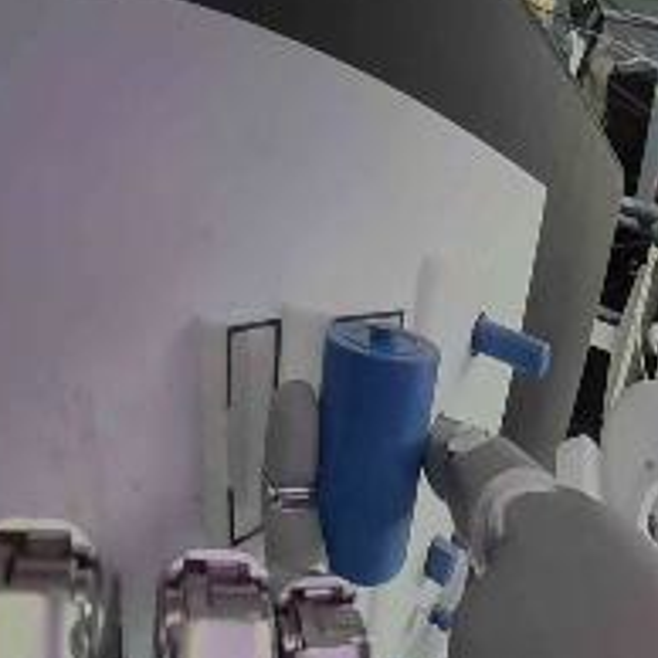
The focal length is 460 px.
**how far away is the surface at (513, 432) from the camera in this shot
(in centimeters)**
~37.8cm.

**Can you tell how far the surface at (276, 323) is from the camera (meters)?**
~0.132m.

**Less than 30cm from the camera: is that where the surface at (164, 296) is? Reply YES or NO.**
YES.

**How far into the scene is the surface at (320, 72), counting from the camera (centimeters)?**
~14.6cm.

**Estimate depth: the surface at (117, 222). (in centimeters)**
~10.4cm.

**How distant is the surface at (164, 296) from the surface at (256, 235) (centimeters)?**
~3.2cm.

